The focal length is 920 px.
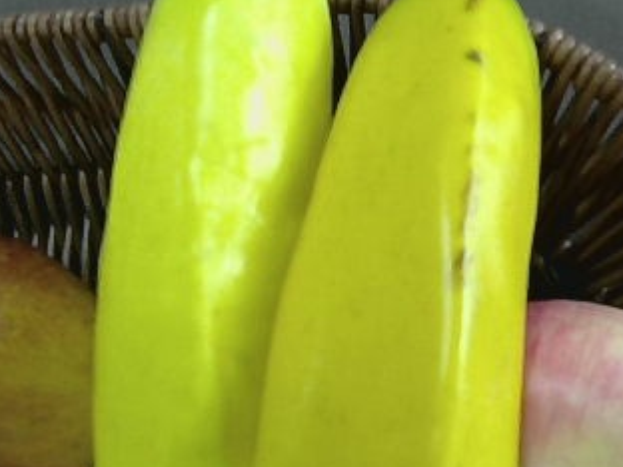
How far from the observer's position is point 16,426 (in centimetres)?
22.4

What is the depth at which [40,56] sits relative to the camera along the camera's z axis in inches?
9.48

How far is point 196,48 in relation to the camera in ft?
0.55

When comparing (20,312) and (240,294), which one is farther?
(20,312)

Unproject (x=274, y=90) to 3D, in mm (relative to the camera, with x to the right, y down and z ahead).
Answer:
(-7, -26, 169)

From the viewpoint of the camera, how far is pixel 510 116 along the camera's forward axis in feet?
0.51

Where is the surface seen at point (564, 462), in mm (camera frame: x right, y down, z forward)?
(45, 41, 163)

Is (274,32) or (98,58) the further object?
(98,58)

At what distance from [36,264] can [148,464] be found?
0.10 m

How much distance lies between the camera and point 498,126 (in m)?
0.15

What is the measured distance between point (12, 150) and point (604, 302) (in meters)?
0.17

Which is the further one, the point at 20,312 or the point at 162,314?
the point at 20,312

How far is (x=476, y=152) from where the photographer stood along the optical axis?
0.488 ft

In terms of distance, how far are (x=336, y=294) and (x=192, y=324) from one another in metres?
0.03

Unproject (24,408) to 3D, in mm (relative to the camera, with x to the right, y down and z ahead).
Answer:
(-67, 41, 224)

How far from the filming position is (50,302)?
9.19 inches

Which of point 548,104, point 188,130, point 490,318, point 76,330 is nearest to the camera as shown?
point 490,318

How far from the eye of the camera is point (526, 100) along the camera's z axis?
16.3 cm

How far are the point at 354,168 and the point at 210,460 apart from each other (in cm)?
5.5

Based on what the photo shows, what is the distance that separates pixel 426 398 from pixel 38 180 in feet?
0.57

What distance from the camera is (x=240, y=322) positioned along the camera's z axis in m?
0.16

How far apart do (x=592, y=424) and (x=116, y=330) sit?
86mm

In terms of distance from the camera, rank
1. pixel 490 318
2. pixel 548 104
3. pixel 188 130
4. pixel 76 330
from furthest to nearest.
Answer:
pixel 76 330, pixel 548 104, pixel 188 130, pixel 490 318
